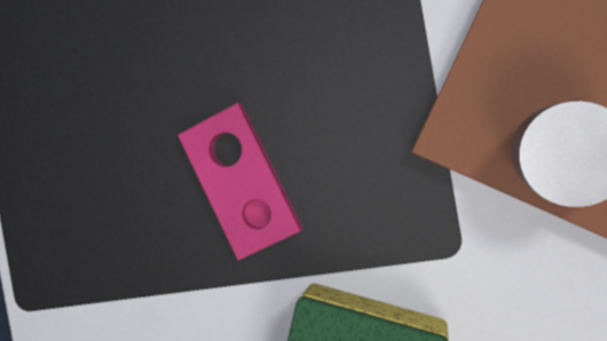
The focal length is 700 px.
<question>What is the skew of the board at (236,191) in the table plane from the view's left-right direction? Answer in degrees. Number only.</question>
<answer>63</answer>
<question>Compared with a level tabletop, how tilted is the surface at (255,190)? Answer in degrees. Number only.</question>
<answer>0</answer>
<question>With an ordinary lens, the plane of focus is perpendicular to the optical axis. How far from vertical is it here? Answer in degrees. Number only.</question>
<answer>79</answer>
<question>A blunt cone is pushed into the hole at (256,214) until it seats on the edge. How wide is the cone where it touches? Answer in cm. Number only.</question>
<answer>1.6</answer>
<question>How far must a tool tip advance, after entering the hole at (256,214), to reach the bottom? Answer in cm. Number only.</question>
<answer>0.8</answer>
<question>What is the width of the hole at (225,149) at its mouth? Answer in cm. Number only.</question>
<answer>1.8</answer>
